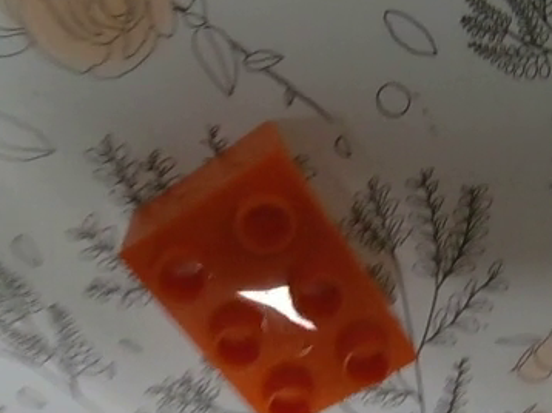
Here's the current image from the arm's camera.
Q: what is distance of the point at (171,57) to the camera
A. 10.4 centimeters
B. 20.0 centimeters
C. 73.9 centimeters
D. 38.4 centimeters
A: A
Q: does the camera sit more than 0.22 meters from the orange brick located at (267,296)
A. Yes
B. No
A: B
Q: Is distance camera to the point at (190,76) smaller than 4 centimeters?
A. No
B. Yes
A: A
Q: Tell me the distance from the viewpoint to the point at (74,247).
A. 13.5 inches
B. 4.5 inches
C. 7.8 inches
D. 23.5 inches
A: B
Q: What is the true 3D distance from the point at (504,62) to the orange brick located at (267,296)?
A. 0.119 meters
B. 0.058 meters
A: B
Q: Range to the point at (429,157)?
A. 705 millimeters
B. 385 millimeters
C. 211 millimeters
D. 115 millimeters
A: D
